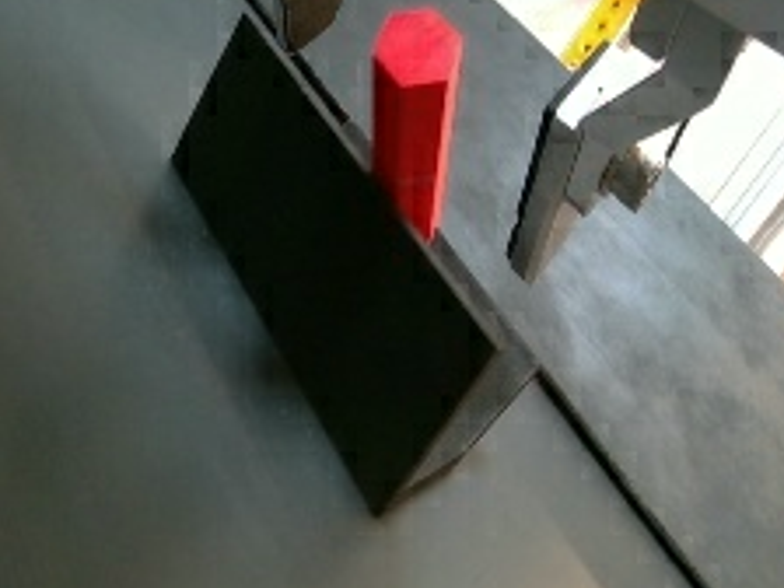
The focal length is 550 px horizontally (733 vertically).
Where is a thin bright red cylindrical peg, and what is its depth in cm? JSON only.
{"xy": [418, 54], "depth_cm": 13.4}
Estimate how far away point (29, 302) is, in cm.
11.2
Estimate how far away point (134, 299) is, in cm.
13.5
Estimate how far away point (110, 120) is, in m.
0.183
